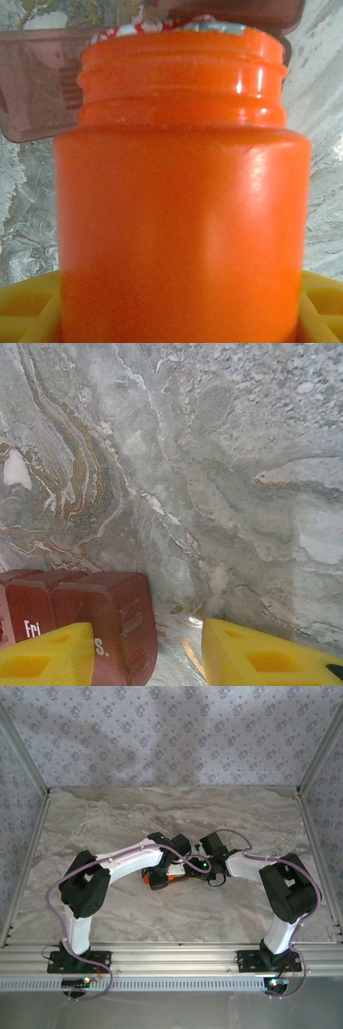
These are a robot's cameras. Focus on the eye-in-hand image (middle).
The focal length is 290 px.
Give the two-axis move, ignoring depth, that centers the gripper on the containers near 110,613. Answer in mm. -> left by 12 mm / up by 9 mm
